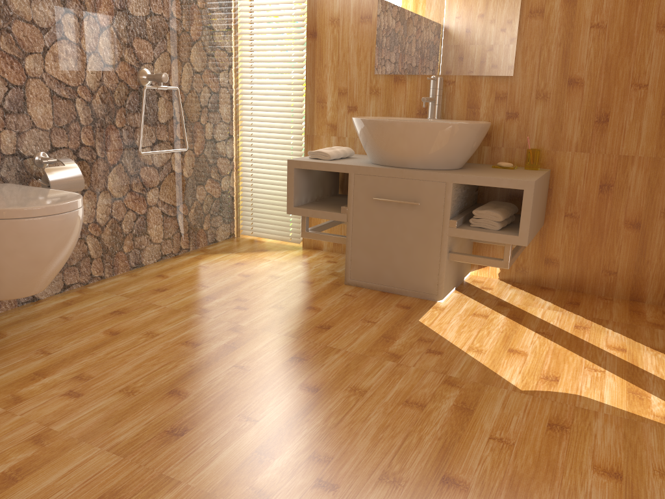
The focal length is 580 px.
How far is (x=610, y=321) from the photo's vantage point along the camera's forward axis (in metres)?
2.39

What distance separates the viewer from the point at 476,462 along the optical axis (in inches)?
56.2

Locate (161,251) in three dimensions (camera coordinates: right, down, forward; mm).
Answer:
(-889, 12, 2992)

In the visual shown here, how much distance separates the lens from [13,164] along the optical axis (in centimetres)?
220

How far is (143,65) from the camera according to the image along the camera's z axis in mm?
2708

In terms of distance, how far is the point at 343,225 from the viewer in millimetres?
3253

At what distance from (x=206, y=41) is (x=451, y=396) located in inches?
90.2

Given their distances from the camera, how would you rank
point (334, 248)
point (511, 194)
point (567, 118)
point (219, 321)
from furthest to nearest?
point (334, 248)
point (511, 194)
point (567, 118)
point (219, 321)

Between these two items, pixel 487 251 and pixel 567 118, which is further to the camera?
pixel 487 251

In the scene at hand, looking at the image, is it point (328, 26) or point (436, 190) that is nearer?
point (436, 190)

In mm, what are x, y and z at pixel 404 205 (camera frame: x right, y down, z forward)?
(318, -193, 2532)

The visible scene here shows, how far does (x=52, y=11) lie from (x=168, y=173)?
36.4 inches

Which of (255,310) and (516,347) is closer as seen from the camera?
(516,347)

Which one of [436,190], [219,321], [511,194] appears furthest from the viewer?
[511,194]

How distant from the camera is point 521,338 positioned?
7.19 ft

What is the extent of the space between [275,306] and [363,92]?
129 centimetres

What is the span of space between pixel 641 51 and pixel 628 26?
0.39 ft

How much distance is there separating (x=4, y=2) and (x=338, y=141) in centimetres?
165

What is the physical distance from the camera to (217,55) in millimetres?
3164

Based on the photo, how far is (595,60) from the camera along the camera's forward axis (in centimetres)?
252

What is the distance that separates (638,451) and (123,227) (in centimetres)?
226

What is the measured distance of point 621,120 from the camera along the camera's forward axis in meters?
2.52

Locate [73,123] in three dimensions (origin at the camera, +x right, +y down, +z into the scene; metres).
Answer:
(-1.08, -0.53, 2.41)
